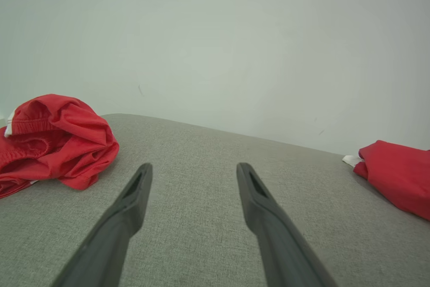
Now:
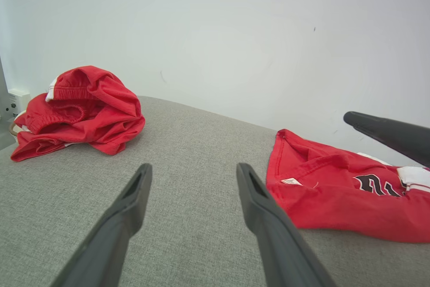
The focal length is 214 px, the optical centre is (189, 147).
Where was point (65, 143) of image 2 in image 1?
[30, 181]
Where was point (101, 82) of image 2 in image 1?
[64, 111]
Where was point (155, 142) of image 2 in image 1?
[132, 169]
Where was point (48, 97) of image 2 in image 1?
[6, 132]
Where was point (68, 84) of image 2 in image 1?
[26, 117]
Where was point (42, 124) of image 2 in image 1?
[2, 162]
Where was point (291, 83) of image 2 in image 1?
[272, 88]
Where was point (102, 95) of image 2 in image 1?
[66, 126]
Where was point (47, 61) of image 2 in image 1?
[19, 83]
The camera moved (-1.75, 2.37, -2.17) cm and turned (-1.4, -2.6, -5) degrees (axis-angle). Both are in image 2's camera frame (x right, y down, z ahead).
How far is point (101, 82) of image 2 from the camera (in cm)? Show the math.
In image 1: (64, 111)
Lens distortion: small
Without the rotation = (64, 111) rotated by (1.4, 2.6, 5) degrees = (80, 96)
Parallax in x = 80 − 101 = -21 px
Pixels from centre = 80 − 189 = -109 px
Depth = (focal length × move right − pixels from centre × move ahead) / parallax = (214 × (-1.75) − (-109) × (-2.17)) / (-21) = (-374.5 − 236.53) / (-21) = -611.03 / (-21) = 29.1 cm
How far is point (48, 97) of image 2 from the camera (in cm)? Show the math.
In image 1: (6, 132)
Lens distortion: too large to triangulate
Estimated depth ≈ 28.0 cm
